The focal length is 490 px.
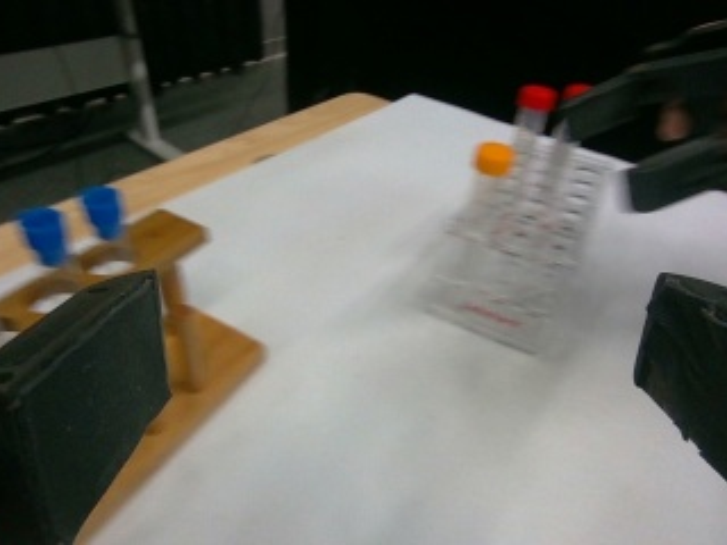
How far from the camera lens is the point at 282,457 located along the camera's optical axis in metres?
0.251

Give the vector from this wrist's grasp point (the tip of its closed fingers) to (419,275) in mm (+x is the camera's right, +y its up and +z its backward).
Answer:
(34, 5, -260)

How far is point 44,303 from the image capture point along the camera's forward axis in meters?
0.216

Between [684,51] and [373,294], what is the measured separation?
0.231 m

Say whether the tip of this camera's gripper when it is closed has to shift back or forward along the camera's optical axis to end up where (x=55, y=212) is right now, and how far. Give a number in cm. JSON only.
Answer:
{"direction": "forward", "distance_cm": 8.0}

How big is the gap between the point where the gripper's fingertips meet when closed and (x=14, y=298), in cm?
17.9

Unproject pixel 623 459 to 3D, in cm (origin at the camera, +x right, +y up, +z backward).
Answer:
(13.9, -10.0, -26.5)

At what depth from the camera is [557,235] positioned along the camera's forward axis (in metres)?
0.306

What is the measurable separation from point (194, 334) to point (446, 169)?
351 mm

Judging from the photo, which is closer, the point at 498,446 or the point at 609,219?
the point at 498,446

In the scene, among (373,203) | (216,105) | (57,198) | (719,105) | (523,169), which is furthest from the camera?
(216,105)

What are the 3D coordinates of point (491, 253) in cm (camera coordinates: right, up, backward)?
(7.7, 1.2, -29.7)

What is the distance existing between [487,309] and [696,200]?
1.057ft

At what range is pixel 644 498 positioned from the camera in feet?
0.816

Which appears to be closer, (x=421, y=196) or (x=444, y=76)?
(x=421, y=196)

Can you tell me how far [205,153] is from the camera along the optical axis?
1.786ft

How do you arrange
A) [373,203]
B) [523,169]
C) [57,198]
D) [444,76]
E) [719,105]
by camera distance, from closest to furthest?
[719,105] < [523,169] < [373,203] < [444,76] < [57,198]

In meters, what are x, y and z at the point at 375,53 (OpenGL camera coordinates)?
(0.034, 0.603, -1.356)

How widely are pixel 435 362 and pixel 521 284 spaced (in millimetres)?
71

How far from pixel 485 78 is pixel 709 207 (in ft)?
2.379

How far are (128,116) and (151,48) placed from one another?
341 millimetres

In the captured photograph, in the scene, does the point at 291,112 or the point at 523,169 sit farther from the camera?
the point at 291,112

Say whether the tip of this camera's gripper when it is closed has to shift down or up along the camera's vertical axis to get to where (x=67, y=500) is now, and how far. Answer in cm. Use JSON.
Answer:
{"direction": "down", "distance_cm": 2.3}

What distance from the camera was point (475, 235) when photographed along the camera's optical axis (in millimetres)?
296

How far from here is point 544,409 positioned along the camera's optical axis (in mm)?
287

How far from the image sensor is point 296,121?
626 mm

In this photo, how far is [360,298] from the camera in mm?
350
